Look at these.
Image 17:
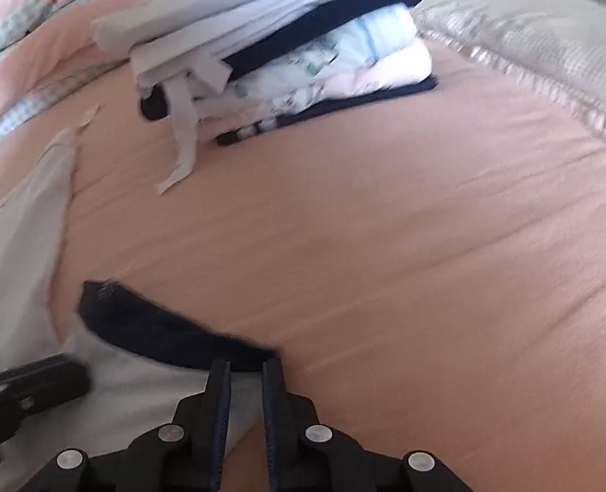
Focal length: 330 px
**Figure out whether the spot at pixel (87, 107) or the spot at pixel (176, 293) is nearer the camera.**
the spot at pixel (176, 293)

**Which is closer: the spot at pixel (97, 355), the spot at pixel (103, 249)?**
the spot at pixel (97, 355)

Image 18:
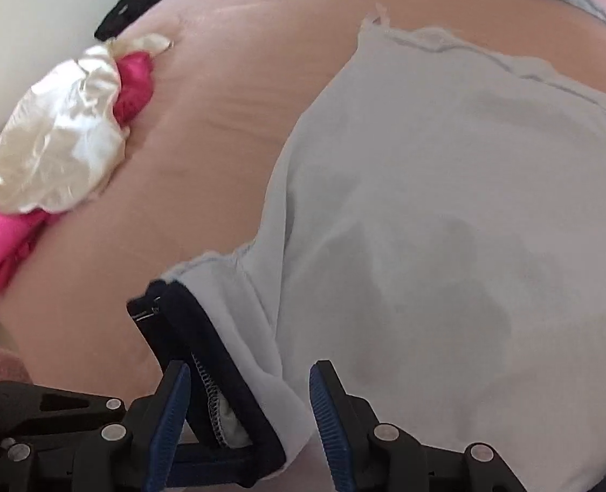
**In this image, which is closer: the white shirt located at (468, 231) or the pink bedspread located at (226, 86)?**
the white shirt

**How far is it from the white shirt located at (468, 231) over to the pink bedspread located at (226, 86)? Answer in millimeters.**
~284 mm

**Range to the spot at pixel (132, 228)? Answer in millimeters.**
~245 mm

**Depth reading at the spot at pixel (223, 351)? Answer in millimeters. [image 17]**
~123 mm

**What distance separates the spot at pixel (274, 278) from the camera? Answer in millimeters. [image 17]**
~147 mm

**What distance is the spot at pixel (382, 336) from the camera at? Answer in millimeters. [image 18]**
~144 mm

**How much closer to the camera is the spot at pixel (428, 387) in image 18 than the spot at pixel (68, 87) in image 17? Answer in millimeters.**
414 mm

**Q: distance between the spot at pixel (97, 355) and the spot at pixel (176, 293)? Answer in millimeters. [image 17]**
~51 mm

